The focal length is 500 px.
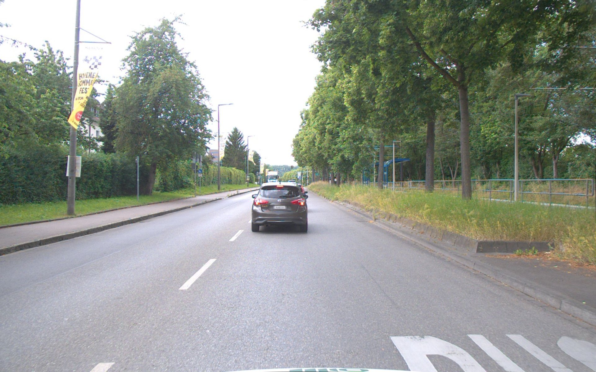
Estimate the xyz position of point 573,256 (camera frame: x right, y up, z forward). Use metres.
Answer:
(5.12, -1.32, 9.48)

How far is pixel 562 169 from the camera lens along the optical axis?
39.2m

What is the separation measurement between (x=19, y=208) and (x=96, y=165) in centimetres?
901

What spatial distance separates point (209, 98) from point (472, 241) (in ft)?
111

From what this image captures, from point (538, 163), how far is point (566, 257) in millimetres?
36257

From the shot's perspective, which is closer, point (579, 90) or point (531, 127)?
point (579, 90)

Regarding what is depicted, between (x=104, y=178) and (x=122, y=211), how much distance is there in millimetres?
8964

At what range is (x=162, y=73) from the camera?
3785 cm

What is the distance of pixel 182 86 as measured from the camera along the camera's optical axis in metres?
36.0

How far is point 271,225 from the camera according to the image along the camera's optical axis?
50.0ft

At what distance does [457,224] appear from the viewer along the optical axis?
12148 millimetres

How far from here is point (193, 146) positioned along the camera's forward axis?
39049 millimetres

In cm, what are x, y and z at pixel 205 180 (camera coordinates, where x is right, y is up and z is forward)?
(-1255, 34, 6430)

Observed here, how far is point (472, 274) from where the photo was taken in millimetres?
8742

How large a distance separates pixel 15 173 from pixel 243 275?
18.4m

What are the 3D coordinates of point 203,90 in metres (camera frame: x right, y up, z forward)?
(-7.24, 6.40, 36.49)

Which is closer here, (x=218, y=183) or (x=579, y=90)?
(x=579, y=90)

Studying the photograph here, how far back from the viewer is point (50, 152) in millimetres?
24538

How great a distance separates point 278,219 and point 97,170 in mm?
20618

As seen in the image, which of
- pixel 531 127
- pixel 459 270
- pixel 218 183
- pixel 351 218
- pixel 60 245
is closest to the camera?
pixel 459 270

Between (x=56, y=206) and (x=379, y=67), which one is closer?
(x=379, y=67)

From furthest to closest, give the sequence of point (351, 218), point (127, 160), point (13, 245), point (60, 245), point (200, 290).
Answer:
point (127, 160), point (351, 218), point (60, 245), point (13, 245), point (200, 290)

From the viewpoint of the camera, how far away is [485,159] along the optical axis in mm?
50220
